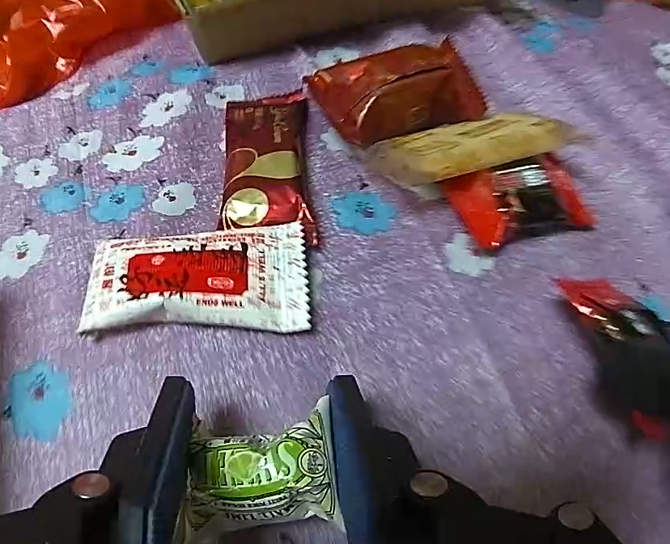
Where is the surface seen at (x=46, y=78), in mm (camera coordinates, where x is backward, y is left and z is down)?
(-219, 151, -104)

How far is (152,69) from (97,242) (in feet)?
0.36

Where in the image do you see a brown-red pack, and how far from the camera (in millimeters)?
(396, 91), 192 millimeters

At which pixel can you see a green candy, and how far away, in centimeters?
(259,475), 10.5 centimeters

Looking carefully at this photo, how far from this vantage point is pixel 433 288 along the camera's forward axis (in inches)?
6.60

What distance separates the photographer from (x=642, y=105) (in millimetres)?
235

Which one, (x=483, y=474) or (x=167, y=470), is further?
(x=483, y=474)

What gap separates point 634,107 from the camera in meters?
0.23

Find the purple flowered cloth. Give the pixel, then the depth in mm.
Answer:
[566,419], 143 mm

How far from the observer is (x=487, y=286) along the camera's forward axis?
0.555 ft

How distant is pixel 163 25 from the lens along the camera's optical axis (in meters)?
0.25

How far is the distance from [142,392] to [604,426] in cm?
14.8

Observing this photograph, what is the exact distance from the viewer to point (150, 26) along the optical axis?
0.25 meters

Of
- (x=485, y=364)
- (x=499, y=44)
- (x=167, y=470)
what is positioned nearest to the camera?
(x=167, y=470)

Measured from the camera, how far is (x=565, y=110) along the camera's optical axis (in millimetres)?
223

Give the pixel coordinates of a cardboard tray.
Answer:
(340, 6)

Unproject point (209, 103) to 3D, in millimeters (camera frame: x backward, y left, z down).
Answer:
(-212, 56, -77)

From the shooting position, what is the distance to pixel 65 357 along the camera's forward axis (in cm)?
14.2

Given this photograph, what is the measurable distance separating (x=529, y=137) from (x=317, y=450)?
0.14 meters

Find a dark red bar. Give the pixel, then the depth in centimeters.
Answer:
(267, 168), 17.8 centimeters

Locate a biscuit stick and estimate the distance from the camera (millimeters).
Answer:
(473, 148), 173 millimeters

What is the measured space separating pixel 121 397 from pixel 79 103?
0.15 m

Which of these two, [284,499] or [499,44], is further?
[499,44]
